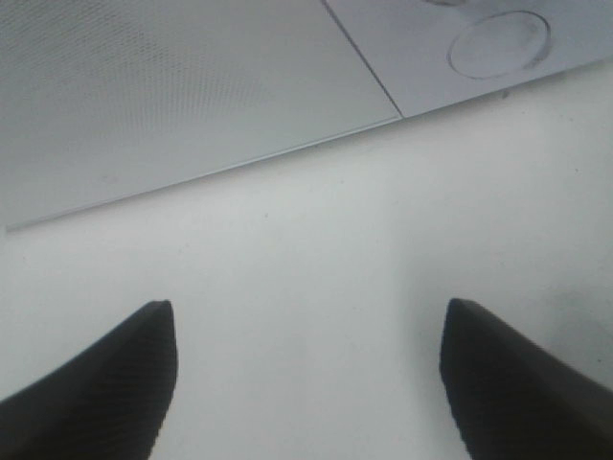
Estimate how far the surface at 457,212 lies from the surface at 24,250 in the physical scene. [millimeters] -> Roughly 324 millimeters.
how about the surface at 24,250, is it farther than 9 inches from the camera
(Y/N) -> Y
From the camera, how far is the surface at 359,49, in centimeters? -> The camera is 18.2 centimeters from the surface at 359,49.
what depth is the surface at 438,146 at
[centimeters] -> It's about 23.3 centimeters away.
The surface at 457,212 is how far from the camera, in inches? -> About 8.6 inches.
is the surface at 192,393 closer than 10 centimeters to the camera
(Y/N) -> N
